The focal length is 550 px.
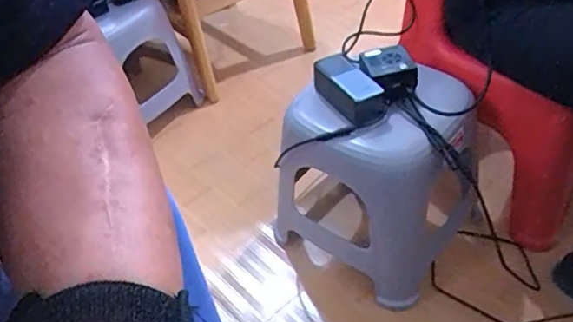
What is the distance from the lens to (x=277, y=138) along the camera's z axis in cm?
140.1

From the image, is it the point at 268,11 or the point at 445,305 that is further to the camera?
the point at 268,11

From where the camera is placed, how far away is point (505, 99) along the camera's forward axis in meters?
0.936

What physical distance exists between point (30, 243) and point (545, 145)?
876 millimetres

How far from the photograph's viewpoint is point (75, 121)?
245 millimetres

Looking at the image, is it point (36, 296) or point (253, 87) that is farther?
point (253, 87)

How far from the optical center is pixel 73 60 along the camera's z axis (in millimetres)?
270

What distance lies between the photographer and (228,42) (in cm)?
177.7

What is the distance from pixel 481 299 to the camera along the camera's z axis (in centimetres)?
94.5

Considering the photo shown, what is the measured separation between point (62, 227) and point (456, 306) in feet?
2.816

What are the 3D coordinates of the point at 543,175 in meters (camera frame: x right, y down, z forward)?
(0.444, 0.026, 0.961)

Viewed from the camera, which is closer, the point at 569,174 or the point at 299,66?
the point at 569,174

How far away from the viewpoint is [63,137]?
240 mm

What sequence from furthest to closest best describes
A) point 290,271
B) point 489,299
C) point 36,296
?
point 290,271 > point 489,299 > point 36,296

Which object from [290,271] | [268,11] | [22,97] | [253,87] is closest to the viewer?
[22,97]

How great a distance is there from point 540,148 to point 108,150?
848 mm

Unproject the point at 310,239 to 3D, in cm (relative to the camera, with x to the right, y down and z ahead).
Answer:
(4.4, 14.6, 101.3)

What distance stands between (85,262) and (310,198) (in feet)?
3.314

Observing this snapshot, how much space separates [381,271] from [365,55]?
14.44 inches

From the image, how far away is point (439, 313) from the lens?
37.15 inches

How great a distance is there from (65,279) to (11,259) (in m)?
0.032

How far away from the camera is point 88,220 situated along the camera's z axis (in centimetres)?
21.8

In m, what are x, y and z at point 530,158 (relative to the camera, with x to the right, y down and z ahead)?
(0.422, -0.004, 0.962)
